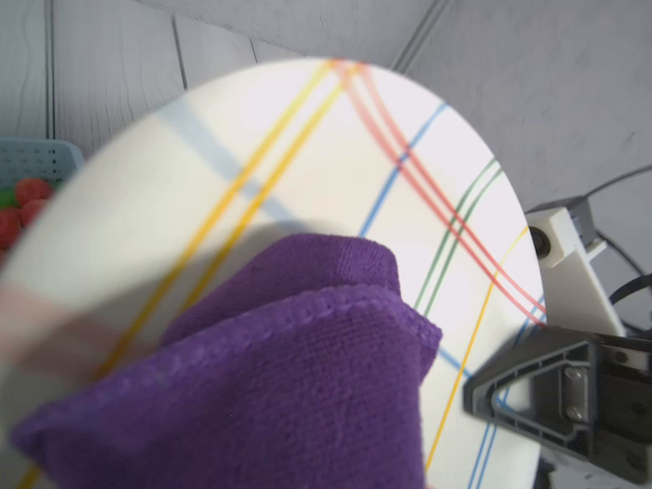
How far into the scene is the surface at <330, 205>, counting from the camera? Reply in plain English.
About 9.3 centimeters.
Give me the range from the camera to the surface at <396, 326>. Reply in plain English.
Estimated at 6.4 centimeters.
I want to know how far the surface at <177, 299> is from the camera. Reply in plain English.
6.6 centimeters or so.
